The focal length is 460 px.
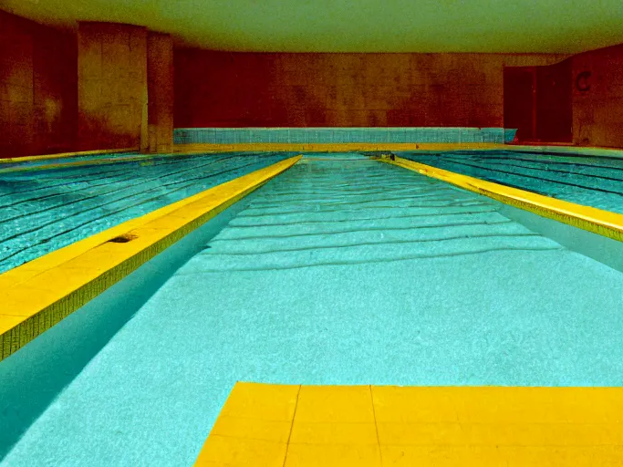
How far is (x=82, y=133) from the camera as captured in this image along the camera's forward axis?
28.0 ft

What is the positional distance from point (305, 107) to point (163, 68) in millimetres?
3158

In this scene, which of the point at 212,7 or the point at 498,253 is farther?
the point at 212,7

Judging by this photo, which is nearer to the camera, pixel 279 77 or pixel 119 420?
pixel 119 420

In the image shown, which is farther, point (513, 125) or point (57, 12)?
point (513, 125)

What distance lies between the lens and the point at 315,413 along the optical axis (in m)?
0.75

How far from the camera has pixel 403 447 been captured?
0.65 m

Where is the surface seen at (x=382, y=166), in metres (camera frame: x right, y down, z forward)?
(0.97, -0.91, 6.20)

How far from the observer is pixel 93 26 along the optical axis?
817 cm

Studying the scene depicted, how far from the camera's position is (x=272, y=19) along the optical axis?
25.0 ft

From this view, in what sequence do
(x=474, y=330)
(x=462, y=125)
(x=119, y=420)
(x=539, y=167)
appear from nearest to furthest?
(x=119, y=420) < (x=474, y=330) < (x=539, y=167) < (x=462, y=125)

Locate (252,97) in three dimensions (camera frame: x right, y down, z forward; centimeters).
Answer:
(-132, -306, 1048)

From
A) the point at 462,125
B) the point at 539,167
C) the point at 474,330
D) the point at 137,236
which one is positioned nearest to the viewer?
the point at 474,330

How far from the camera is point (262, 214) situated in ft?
9.06

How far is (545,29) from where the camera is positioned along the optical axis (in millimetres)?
7935

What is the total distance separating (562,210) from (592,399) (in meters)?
1.36

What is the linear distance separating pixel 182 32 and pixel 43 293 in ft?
28.4

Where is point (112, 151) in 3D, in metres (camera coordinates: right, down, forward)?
(-3.33, -1.37, 8.00)

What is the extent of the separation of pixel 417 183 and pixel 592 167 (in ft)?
7.44

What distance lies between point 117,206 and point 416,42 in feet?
26.2

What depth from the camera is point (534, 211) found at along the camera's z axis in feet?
7.11

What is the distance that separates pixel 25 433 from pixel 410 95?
10.6 m

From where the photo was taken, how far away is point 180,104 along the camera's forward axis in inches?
410
